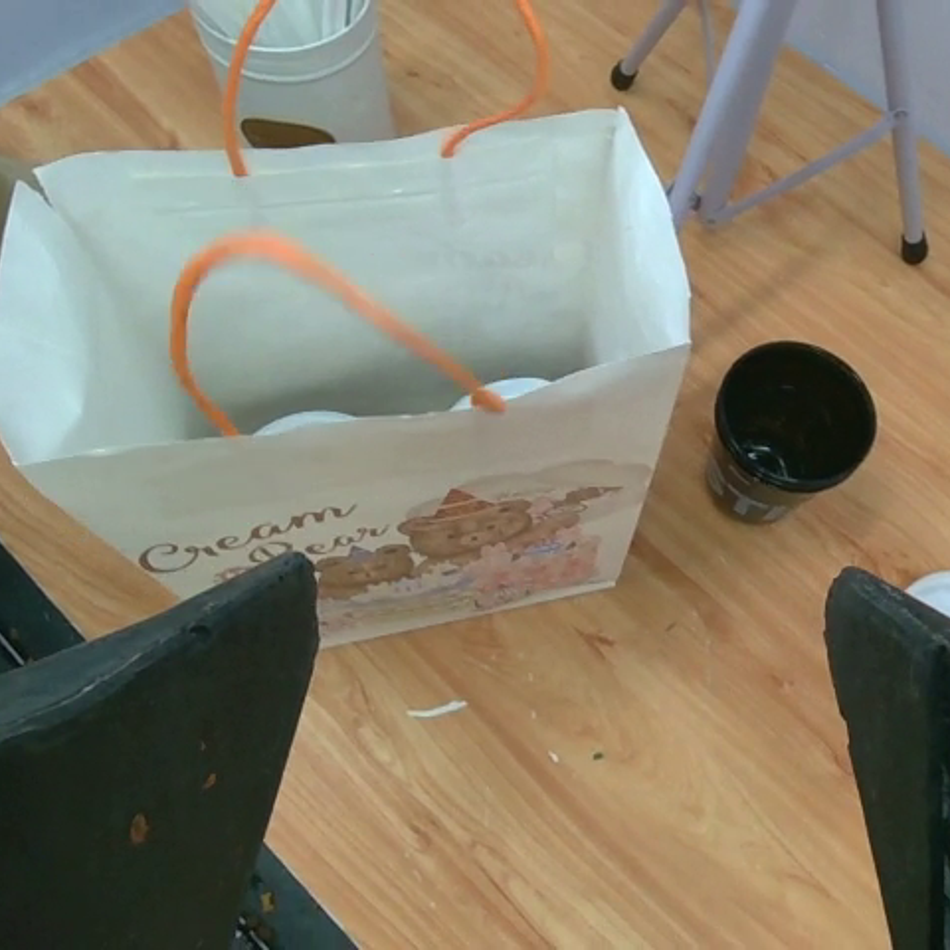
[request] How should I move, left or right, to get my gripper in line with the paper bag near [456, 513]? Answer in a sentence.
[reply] To center on the paper bag near [456, 513], the arm must translate left.
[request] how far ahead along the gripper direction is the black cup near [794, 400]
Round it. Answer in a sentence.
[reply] Looking down the gripper's axis, the fingertips are behind the black cup near [794, 400] by 0.28 m.
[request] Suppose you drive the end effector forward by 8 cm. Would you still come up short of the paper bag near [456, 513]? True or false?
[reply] True.
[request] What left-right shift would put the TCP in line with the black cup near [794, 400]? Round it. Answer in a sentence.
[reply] The horizontal offset in the image from the tool tip to the black cup near [794, 400] is 0.12 m right.
